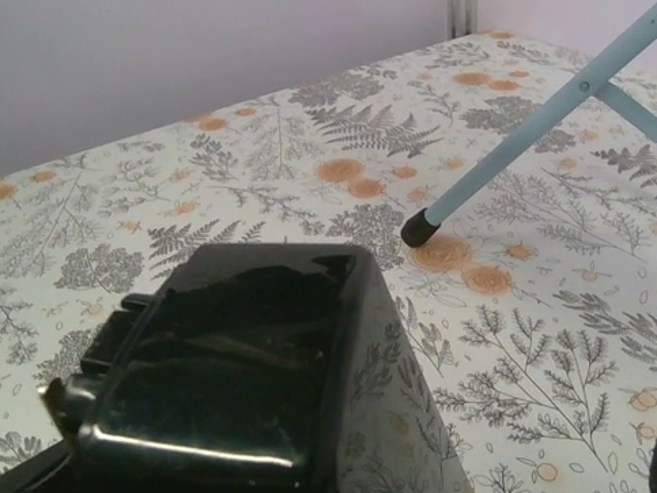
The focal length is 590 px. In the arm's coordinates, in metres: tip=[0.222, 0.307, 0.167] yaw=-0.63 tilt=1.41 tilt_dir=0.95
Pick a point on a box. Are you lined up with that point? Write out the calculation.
Box: pixel (234, 361)
Spot straight below the gripper: (388, 465)
Offset right in the image ≈ -0.015 m
Offset up in the image ≈ -0.013 m (as if seen from straight overhead; perspective puts the point's pixel above the landing spot)
Image right, in the arm's axes = (cos(yaw), sin(yaw)) = (cos(-0.63), sin(-0.63)) = (0.808, -0.589)
Image up, in the arm's axes = (-sin(yaw), cos(yaw)) = (0.589, 0.808)
Move = offset right × image right + offset up × image up = -0.015 × (0.808, -0.589) + (-0.013) × (0.589, 0.808) = (-0.020, -0.002) m
New position = tip + move = (0.222, 0.307) + (-0.020, -0.002) = (0.202, 0.305) m
Length of the move = √((-0.020)² + (-0.002)²) = 0.02010 m
Lined up (within 0.02 m)? 0.02010 ≥ 0.02, so no
